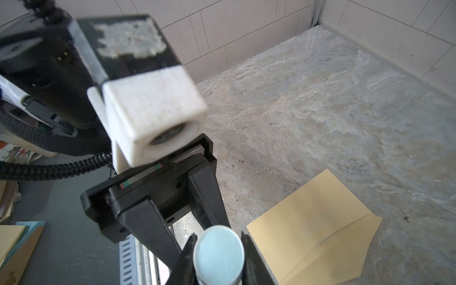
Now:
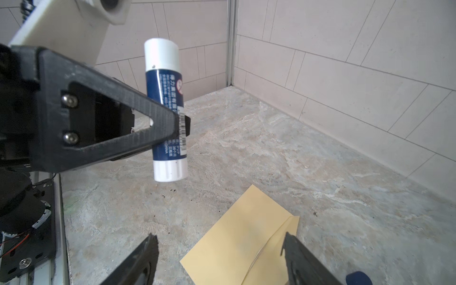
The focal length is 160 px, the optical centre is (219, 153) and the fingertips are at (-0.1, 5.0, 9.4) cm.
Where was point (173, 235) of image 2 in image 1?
[240, 202]
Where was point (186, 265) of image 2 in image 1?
[251, 230]
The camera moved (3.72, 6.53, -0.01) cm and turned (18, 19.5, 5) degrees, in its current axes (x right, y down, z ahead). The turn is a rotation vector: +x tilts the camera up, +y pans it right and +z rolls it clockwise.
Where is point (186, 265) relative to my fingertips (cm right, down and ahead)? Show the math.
Same point in image 1: (251, 230)
Lens distortion: small
Corrected for the turn = (251, 230) rotated by (-18, -19.5, -5) degrees = (207, 302)
Disparity in y = 302 - 265 = 37 px
Pixels from centre = 302 - 153 = 149 px
Depth = (focal length * move down - pixels from centre * move ahead) / disparity = (160 * 6.53 - 149 * (-0.01)) / 37 = (1044.8 - (-1.49)) / 37 = 1046.29 / 37 = 28.3 cm
Right of the camera: about -5.8 cm
Down from the camera: about 18.4 cm
From the fingertips = (right, down, depth) - fingertips = (-5.8, 18.4, 28.3) - (-0.1, 5.0, 9.4) = (-5.7, 13.4, 18.9) cm
Would the fingertips close on that exact spot? no
